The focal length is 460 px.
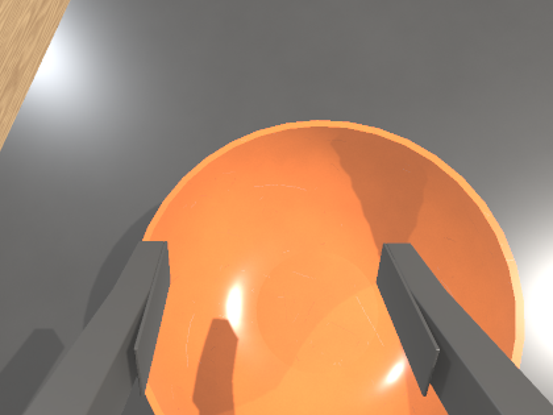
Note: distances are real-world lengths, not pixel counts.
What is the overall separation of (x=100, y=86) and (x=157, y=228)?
5.73 inches

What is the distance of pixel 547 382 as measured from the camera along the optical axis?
8.55 inches

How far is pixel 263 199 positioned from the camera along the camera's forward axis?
0.781 ft

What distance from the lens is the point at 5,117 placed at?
112.9cm

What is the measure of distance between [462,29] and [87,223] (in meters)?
0.250

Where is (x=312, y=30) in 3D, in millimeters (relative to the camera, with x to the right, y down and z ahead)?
(22, -111, 296)

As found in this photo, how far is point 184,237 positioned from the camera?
22.0 centimetres

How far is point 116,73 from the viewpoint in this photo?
0.301 metres

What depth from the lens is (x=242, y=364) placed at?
0.225 m

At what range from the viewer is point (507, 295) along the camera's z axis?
18.1 centimetres

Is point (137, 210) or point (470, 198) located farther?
point (137, 210)

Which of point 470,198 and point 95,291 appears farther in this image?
point 95,291

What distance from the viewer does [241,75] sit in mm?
290

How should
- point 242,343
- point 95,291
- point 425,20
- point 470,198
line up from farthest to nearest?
point 425,20 > point 95,291 > point 242,343 > point 470,198

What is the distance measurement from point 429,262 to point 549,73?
5.41 inches

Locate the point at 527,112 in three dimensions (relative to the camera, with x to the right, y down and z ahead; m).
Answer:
(0.137, -0.052, 0.263)

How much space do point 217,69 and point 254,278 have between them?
5.42 inches
